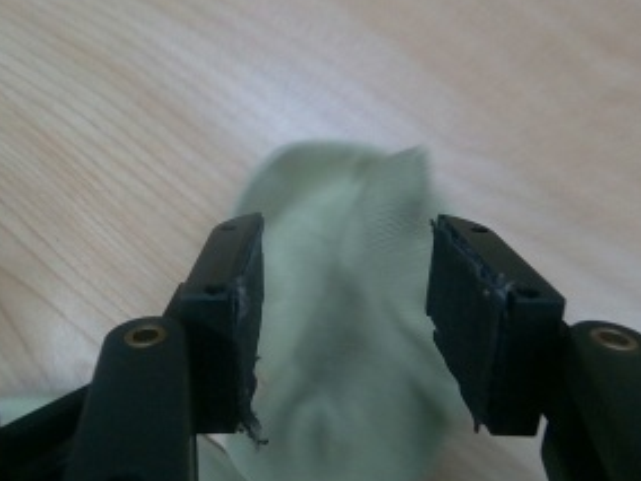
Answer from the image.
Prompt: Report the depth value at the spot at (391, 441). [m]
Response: 0.117 meters.

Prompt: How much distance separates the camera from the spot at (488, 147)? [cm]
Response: 16.3 centimeters.

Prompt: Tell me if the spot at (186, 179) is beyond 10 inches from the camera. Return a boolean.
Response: False

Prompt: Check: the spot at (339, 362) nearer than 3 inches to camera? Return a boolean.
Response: False

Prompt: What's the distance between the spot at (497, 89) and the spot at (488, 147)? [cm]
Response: 2.3 centimeters.

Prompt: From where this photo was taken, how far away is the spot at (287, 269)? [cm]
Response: 13.9 centimeters.

